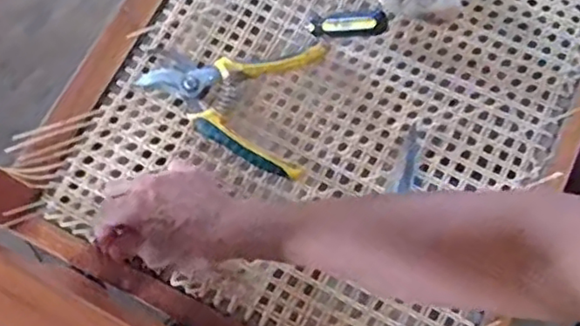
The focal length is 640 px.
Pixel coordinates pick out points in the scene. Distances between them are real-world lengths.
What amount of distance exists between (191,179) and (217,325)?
13.3 cm

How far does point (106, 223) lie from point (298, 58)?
0.795ft

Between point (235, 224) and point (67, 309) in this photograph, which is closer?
point (67, 309)

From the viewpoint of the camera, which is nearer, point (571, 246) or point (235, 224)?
point (571, 246)

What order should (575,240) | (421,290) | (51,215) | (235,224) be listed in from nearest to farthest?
(575,240) → (421,290) → (235,224) → (51,215)

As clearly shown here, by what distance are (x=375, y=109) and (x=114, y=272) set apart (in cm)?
29.2

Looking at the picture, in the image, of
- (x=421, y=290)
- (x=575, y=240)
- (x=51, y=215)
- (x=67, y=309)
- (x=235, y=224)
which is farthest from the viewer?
(x=51, y=215)

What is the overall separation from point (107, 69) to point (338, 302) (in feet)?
1.080

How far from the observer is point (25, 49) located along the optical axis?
1.169 metres

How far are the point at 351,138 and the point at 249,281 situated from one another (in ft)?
0.549

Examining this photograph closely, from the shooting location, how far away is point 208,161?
625 mm

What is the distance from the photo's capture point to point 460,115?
62.7 cm

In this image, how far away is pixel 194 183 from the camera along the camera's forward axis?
1.827ft

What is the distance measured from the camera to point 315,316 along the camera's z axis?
57.7 centimetres

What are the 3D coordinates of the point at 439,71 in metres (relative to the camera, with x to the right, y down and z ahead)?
(0.148, -0.090, 0.641)

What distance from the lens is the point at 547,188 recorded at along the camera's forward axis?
593 mm

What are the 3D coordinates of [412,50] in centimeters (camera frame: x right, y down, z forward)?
(12.5, -11.4, 65.4)

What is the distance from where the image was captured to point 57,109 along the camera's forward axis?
2.146 ft

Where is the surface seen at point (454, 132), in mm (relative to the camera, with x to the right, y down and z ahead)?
(159, -30, 623)

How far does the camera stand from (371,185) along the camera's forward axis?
61.3 cm

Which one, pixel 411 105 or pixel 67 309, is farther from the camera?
pixel 411 105

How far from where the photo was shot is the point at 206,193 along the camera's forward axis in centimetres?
54.5

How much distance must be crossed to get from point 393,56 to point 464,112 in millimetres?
90
